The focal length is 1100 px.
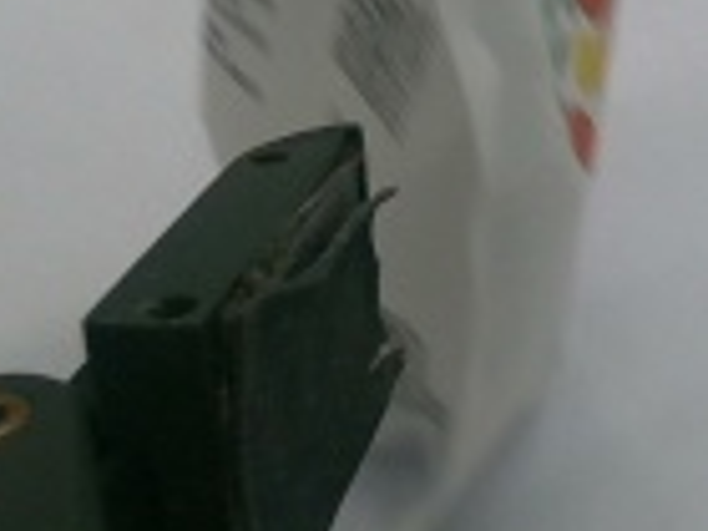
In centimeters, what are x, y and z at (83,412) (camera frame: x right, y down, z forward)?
(-1.8, 1.0, 8.2)

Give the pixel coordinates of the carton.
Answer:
(427, 7)

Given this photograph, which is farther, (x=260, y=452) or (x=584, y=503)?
(x=584, y=503)

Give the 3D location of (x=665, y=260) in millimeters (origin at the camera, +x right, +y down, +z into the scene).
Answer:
(59, -1, 203)

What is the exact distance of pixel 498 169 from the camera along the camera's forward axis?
0.12m

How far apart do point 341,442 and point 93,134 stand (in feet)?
0.47

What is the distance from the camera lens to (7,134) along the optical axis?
0.23 meters

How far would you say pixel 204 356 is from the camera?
78 millimetres

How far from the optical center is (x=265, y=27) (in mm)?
150

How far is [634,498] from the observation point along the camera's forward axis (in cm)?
17.1

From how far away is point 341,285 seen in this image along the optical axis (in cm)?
9.9

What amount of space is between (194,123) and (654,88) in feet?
0.32

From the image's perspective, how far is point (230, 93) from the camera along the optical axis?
165 mm

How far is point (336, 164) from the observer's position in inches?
4.01

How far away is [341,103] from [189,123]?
96mm

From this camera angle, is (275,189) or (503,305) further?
(503,305)

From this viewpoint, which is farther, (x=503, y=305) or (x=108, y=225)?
(x=108, y=225)

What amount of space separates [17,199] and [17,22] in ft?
0.17
